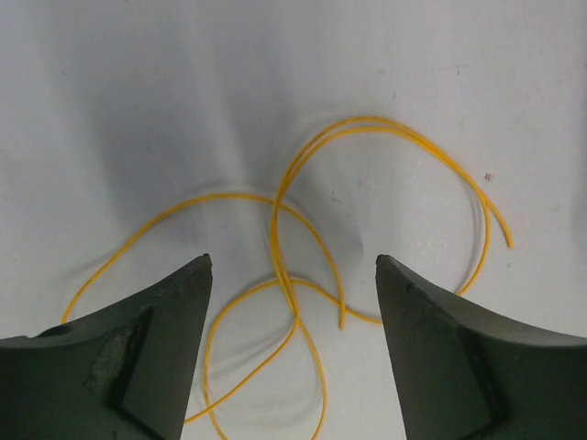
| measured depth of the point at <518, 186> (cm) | 16 |
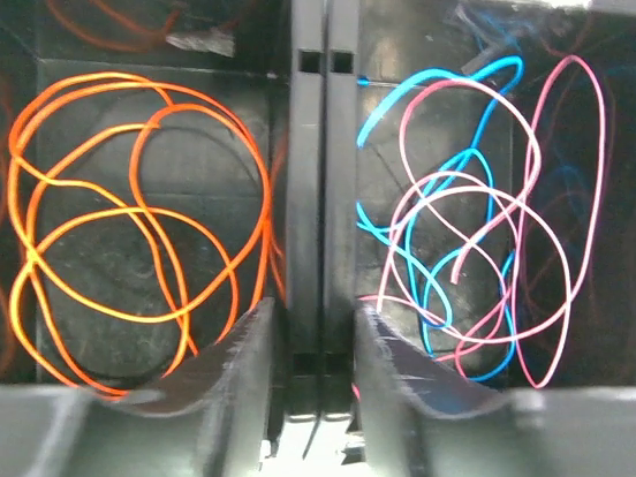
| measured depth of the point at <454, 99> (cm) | 22 |
